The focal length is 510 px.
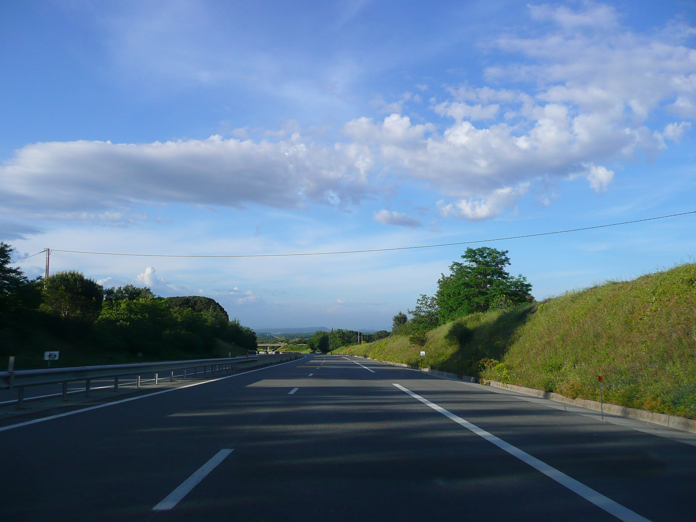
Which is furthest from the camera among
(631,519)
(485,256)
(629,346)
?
(485,256)

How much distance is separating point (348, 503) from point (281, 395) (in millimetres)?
9506

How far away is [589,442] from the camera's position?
774 cm

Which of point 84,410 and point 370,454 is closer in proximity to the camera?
point 370,454

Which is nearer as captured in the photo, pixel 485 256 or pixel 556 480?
pixel 556 480

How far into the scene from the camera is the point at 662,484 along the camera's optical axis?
5496 millimetres

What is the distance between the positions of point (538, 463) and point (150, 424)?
20.7ft

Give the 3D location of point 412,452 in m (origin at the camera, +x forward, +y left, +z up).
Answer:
(6.96, -0.88, -2.62)

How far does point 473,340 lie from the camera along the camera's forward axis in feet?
112

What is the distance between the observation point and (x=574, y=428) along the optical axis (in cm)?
909

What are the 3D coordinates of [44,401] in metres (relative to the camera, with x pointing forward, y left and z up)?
(12.49, 7.47, -3.45)

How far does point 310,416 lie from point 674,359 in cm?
967

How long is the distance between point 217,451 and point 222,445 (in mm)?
445

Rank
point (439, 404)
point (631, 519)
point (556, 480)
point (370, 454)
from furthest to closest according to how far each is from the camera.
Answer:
point (439, 404) → point (370, 454) → point (556, 480) → point (631, 519)

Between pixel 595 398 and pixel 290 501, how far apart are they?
10.7m

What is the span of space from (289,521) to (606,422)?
26.1ft

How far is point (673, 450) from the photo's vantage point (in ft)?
23.7

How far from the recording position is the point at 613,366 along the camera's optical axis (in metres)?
15.0

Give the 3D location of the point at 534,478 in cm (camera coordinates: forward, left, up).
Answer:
(568, -209, -243)

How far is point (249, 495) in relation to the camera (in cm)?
497

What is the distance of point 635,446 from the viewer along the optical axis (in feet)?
24.4

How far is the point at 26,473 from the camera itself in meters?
5.60
